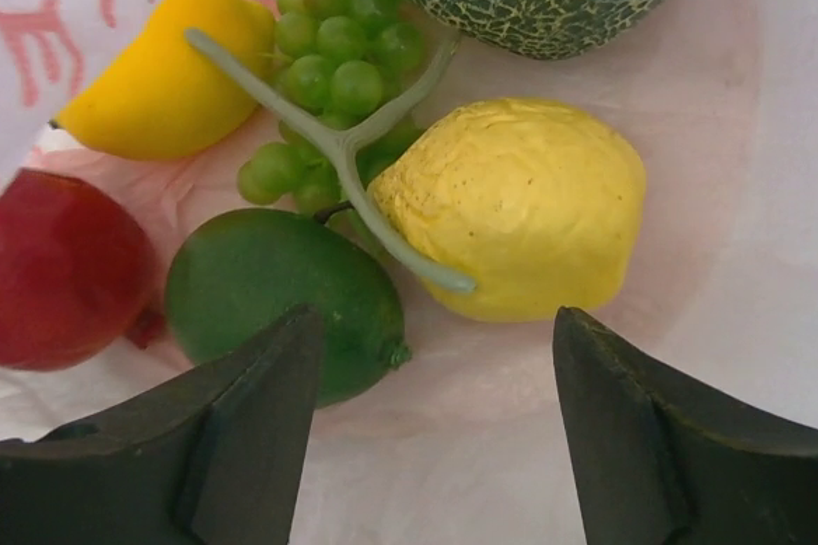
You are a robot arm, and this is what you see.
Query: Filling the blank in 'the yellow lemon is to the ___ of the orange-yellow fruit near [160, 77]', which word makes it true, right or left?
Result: Right
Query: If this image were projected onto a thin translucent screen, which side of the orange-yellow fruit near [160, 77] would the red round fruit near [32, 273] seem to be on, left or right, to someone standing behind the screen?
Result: Right
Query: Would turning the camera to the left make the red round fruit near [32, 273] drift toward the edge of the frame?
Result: No
